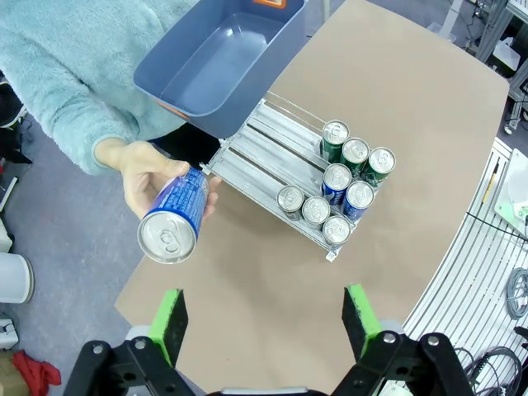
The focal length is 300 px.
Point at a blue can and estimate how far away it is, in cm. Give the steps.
Location: (360, 193)
Opposite edges: (346, 192), (367, 207)
Apparent size = sqrt((367 - 346)^2 + (207 - 192)^2) = 26 px
True size: about 4.6 cm
Depth = focal length * true size / apparent size = 300 * 4.6 / 26 = 53.1 cm
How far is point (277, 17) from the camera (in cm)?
48.6
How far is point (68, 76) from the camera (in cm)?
43.3
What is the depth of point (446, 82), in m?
0.677
